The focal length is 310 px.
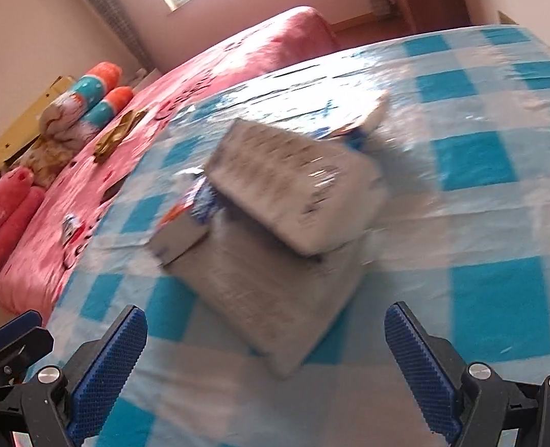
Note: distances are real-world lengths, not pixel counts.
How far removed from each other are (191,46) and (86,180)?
7.011ft

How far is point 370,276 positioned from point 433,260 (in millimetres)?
39

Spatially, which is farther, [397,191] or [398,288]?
[397,191]

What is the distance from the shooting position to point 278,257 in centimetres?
18.7

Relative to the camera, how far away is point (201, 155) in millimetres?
377

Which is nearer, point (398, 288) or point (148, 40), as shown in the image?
point (398, 288)

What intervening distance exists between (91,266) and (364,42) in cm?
219.3

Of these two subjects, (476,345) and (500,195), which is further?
(500,195)

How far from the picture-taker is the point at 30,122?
1835 mm

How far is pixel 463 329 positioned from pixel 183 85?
138.4 centimetres

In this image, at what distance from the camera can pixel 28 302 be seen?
779 millimetres

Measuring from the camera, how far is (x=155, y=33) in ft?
8.40

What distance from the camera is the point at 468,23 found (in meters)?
1.11

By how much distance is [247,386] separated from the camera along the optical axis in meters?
0.16

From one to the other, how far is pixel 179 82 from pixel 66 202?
0.78 m

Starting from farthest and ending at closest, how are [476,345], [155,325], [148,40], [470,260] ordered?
[148,40]
[155,325]
[470,260]
[476,345]

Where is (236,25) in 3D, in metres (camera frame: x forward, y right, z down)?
(2.407, -0.334, -1.771)

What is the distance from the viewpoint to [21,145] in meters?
1.74

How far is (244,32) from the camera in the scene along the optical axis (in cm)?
156.5

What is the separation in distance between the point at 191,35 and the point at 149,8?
0.54 meters

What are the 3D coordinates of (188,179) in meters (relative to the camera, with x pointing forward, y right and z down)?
(0.353, -0.101, -0.051)

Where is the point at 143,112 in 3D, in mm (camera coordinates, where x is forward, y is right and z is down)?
(1244, -579, -493)

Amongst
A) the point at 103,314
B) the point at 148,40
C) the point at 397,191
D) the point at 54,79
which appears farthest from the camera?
the point at 148,40
